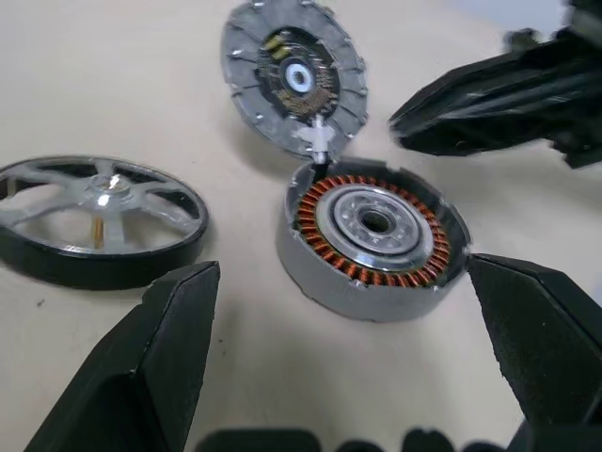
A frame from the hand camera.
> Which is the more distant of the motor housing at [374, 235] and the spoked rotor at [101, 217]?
the motor housing
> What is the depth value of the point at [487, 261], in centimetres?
9.1 centimetres
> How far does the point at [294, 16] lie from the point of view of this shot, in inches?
7.4 inches
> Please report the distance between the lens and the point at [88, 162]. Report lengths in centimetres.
16.7 centimetres
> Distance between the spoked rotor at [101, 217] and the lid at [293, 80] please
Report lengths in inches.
4.5 inches
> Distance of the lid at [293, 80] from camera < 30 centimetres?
yes
